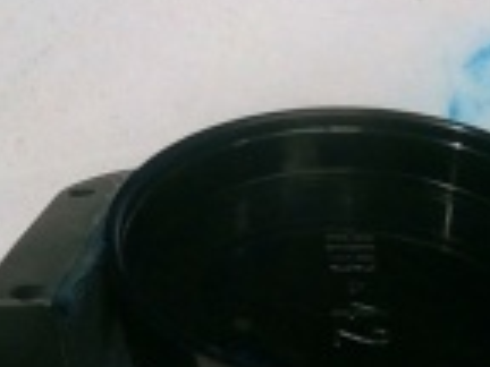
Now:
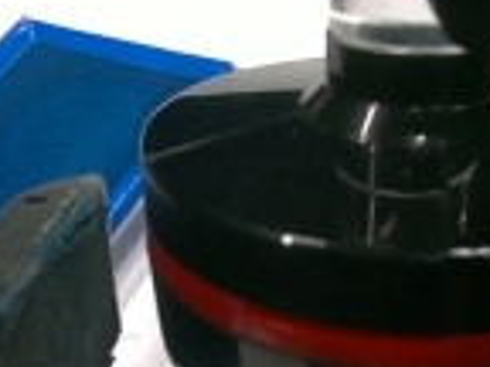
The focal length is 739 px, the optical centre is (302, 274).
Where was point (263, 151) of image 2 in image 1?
moved
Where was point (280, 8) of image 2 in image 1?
out of view
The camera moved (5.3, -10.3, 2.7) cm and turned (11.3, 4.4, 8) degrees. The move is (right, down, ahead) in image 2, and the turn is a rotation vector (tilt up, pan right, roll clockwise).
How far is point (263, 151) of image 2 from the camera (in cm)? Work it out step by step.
In image 1: it moved, so can't triangulate
Depth by eye ≈ 7.7 cm
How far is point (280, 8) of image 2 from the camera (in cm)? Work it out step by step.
In image 1: out of view, so can't triangulate
Depth by eye ≈ 26.5 cm
